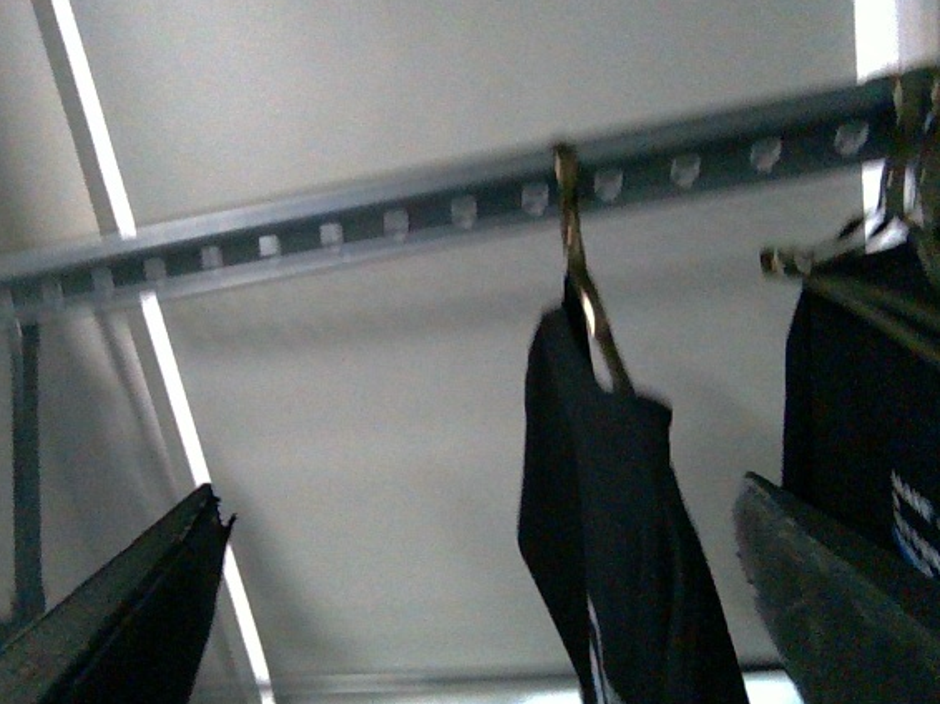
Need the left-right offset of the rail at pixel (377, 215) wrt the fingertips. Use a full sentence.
The side offset from the fingertips to the rail at pixel (377, 215) works out to 1.3 inches to the left.
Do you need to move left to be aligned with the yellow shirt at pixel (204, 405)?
This image doesn't seem to have a yellow shirt in it.
